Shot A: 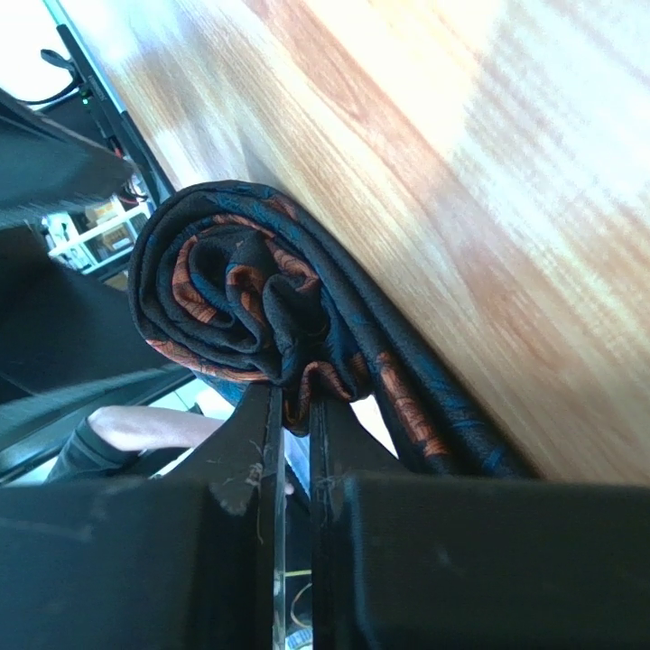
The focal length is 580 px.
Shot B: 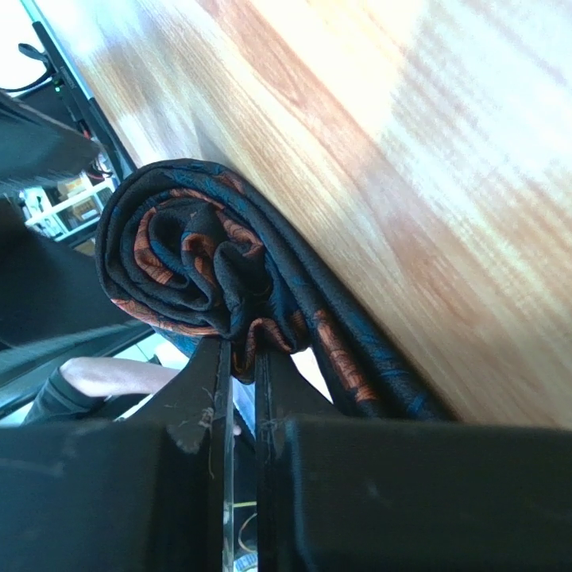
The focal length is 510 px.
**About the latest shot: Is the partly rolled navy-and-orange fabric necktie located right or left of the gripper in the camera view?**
left

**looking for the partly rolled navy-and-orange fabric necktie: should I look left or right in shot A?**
left

